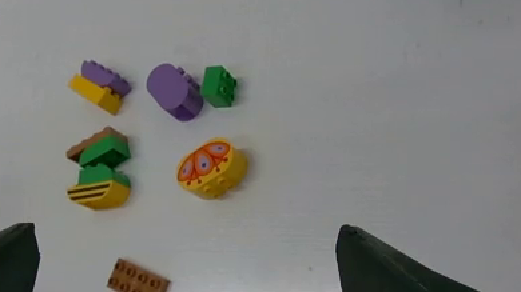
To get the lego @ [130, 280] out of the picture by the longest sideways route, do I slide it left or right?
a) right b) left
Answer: a)
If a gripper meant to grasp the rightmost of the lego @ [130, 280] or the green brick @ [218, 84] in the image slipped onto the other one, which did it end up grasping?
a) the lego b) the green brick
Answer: a)
